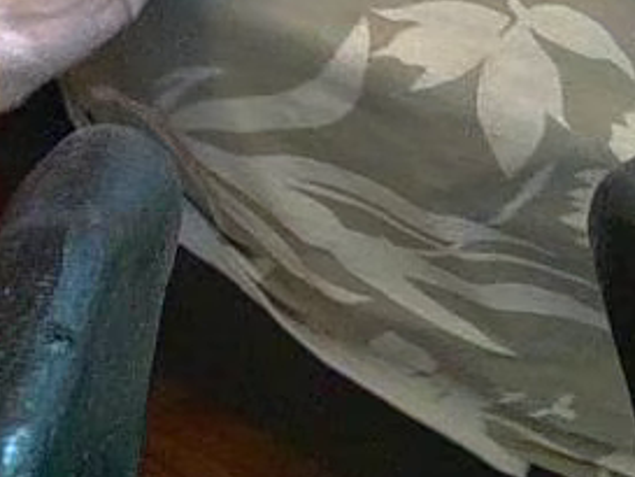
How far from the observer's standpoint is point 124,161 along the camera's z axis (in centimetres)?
9.5

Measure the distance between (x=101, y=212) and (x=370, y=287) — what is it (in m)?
0.34

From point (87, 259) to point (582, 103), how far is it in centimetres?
27.0

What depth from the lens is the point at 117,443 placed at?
3.00 inches

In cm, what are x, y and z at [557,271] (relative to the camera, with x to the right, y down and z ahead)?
(9.1, 1.2, 36.1)

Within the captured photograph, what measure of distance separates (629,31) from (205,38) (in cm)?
15.7

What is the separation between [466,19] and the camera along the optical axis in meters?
0.33

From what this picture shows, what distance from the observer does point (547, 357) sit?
0.40m

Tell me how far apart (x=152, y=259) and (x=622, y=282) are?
0.159 feet

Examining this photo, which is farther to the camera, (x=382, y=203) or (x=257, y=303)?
(x=257, y=303)

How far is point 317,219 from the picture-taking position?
1.326 feet

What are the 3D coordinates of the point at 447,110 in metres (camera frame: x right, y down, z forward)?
(0.046, -0.046, 0.331)

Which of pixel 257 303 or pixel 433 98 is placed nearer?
pixel 433 98

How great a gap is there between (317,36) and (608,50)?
0.337 ft

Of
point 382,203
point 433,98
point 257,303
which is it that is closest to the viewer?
point 433,98

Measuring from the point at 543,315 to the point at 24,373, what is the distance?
342 mm

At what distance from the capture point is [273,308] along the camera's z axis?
0.47m

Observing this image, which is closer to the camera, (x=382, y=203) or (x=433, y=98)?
(x=433, y=98)

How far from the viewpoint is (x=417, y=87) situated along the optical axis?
33.3 centimetres

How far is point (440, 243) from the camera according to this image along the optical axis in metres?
0.38

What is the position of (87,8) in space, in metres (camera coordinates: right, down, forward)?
(-0.078, -0.078, 0.313)

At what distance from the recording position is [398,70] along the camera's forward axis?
1.093 ft

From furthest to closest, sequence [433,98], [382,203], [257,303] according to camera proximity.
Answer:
[257,303] > [382,203] > [433,98]
